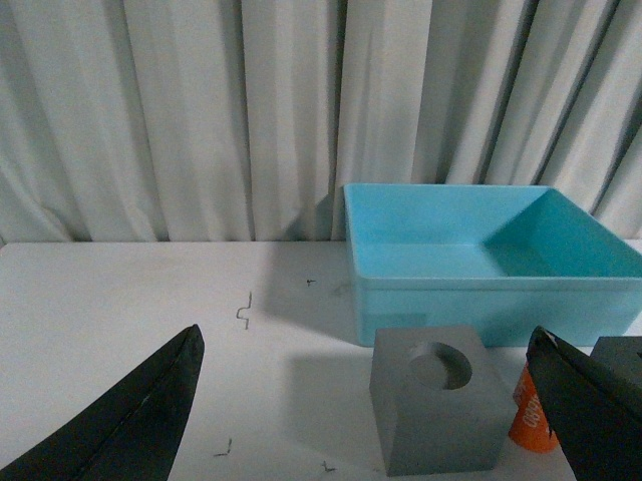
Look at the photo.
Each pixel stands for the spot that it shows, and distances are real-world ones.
I want to know how far the spot at pixel (136, 161) is from the spot at pixel (227, 236). Answer: About 16.9 cm, straight-line.
I want to know how far the round-recess cube at (436, 411) is from the spot at pixel (68, 136). Answer: About 53.8 cm, straight-line.
I want to know how far the spot at pixel (159, 262) is from the spot at pixel (277, 338). Answer: About 23.9 cm, straight-line.
